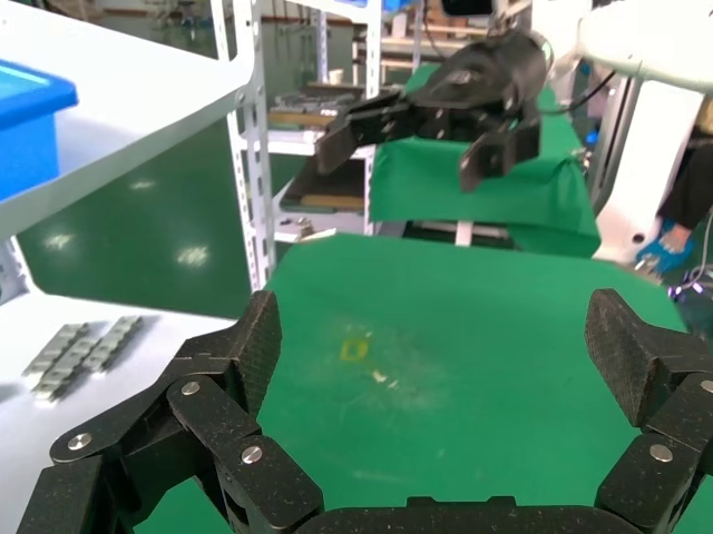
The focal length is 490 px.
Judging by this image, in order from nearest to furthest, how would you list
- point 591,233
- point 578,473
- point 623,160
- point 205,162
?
point 578,473
point 591,233
point 623,160
point 205,162

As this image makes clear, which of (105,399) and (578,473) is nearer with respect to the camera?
(578,473)

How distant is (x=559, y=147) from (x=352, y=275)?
35.77 inches

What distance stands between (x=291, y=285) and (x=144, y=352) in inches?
8.77

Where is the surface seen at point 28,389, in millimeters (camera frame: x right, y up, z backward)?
(-405, -153, -631)

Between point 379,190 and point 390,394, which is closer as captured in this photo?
point 390,394

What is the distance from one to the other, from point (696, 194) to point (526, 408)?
162.6cm

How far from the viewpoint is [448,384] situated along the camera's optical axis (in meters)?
0.550

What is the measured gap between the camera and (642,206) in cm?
177.5

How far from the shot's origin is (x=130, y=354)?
69.2cm

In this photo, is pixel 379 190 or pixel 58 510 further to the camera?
pixel 379 190

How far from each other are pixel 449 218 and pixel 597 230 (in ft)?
1.386

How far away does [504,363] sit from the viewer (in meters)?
0.579

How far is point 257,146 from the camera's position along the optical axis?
2.070 feet

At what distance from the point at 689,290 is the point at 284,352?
2.310 m

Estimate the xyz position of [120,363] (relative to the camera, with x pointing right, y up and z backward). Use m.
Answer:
(-0.316, -0.130, -0.677)

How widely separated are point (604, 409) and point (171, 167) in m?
3.068

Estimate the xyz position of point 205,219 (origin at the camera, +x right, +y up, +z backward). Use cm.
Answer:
(-77.1, 24.3, -257.1)

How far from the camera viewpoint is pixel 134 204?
268.6cm

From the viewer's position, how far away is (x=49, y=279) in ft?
6.906

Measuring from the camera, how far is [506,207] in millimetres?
1421

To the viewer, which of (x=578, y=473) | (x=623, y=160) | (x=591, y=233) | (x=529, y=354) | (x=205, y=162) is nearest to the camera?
(x=578, y=473)

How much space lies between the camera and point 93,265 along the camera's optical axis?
2.201 metres
